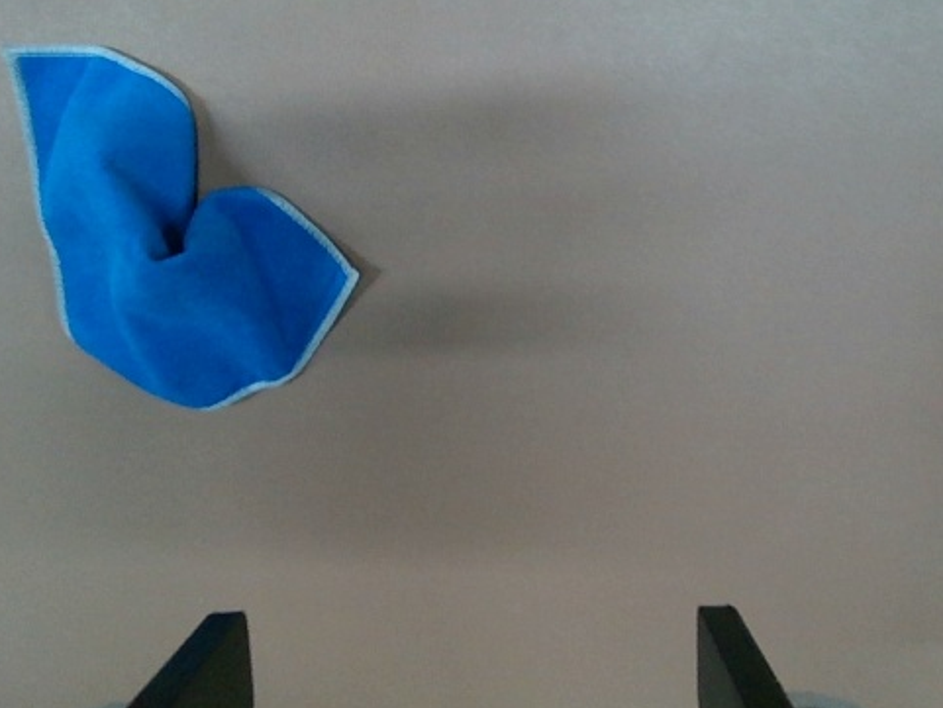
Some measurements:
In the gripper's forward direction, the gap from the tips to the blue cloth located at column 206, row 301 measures 0.268 m.
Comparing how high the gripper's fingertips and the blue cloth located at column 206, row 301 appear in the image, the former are lower.
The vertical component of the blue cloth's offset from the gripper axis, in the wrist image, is 0.052 m up.
